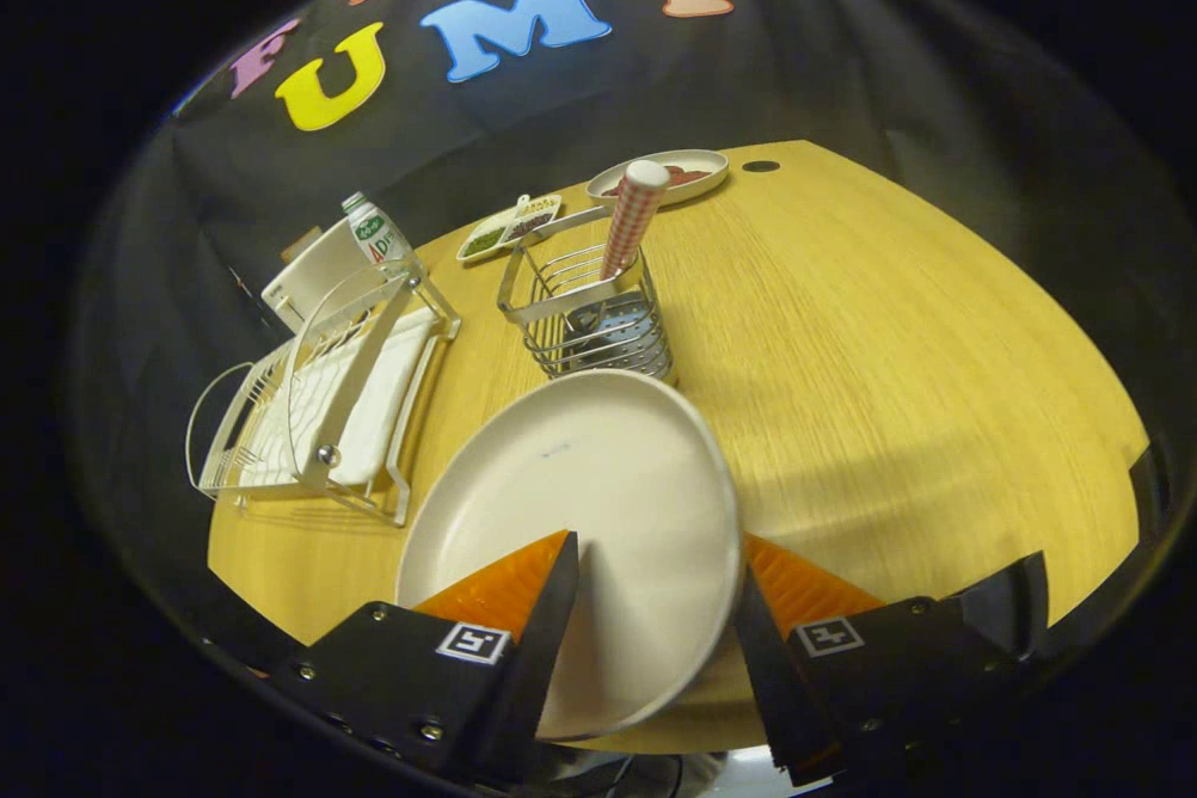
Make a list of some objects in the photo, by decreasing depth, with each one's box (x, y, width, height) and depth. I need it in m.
white plate: [585, 149, 144, 58], 0.468 m
white bottle: [343, 192, 76, 74], 0.409 m
red patterned utensil handle: [601, 160, 70, 118], 0.112 m

